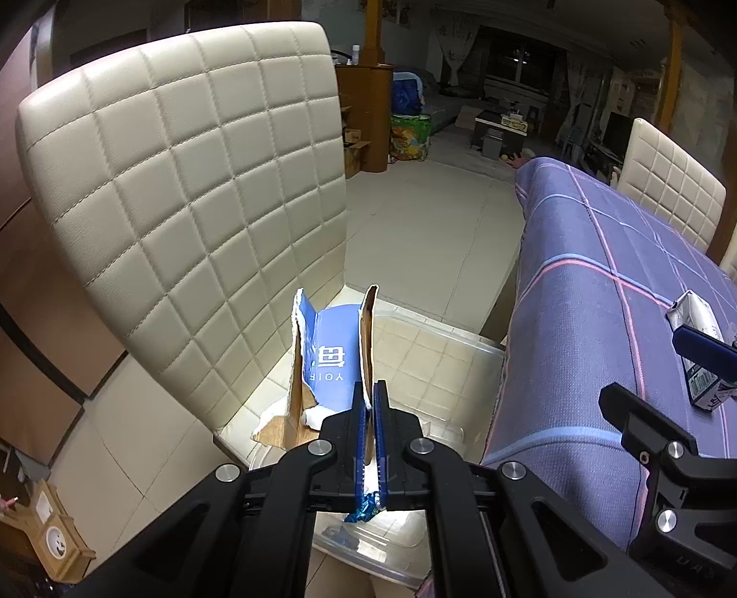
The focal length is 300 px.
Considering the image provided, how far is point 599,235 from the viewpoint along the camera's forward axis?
0.841ft

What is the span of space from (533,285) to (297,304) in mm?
223

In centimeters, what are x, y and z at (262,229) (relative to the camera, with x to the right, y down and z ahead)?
(-13.2, -8.8, 34.4)

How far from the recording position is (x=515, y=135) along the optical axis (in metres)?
2.58

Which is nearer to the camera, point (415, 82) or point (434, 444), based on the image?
point (434, 444)

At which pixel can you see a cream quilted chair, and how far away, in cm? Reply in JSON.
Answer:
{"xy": [186, 191], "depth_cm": 23.1}

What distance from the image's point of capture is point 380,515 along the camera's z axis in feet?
1.03

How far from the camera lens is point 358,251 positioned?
4.828ft

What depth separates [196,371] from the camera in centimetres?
30.3

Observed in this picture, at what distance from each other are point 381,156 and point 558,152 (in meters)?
3.61

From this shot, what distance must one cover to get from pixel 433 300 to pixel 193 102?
1173 mm

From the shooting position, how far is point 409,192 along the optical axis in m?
1.96

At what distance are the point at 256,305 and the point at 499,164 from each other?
10.172 feet

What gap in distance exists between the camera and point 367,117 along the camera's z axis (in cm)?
188.2

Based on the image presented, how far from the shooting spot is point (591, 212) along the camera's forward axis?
299 millimetres

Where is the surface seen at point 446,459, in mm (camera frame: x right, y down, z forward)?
(22, 44, 70)

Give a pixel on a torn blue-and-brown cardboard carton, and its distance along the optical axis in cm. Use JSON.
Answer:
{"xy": [330, 368], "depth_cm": 12.0}

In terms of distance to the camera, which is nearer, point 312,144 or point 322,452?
point 322,452

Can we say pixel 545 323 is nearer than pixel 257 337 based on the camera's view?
Yes
